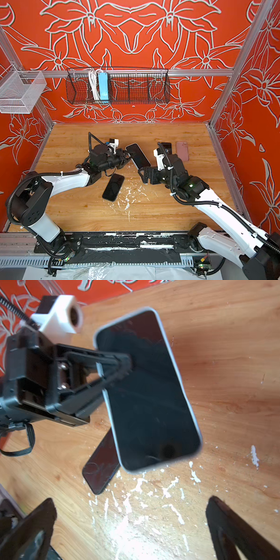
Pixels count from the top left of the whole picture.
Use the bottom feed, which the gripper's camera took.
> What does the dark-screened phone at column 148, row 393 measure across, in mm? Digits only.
74
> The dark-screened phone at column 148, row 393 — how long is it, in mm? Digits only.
148
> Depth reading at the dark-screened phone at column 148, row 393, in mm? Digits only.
148
